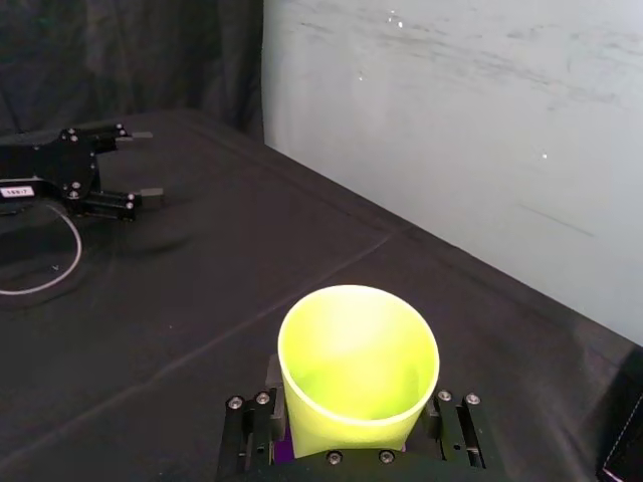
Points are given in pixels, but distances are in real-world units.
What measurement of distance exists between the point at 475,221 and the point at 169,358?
0.59 meters

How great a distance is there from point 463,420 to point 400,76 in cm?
71.3

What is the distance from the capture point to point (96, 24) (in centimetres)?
64.1

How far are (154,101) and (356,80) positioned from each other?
409 millimetres

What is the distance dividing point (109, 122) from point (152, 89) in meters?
0.10

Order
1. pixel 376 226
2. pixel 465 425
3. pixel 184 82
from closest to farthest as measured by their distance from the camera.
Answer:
pixel 465 425
pixel 376 226
pixel 184 82

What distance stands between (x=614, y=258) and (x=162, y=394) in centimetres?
61.8

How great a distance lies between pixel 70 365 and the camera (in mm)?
303

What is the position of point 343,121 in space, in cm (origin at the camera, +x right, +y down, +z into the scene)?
(4.0, -28.9, 90.3)

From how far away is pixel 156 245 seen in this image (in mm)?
431

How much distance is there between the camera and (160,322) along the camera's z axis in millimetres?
343

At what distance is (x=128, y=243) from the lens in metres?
0.43

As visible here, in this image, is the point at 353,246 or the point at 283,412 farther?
the point at 353,246

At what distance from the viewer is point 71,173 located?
0.33 meters

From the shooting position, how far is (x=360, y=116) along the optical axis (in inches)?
33.78

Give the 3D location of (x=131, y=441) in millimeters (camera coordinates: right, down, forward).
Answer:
(-128, 128, 258)

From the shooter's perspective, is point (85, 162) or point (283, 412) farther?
point (85, 162)

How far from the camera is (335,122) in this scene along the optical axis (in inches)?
36.31

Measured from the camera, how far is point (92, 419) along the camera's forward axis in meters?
0.27

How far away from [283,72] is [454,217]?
577 millimetres

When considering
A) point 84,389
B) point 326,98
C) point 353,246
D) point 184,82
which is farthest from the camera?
point 326,98

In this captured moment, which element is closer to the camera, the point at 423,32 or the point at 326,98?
the point at 423,32

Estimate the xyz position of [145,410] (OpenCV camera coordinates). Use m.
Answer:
(-0.127, 0.115, 0.276)
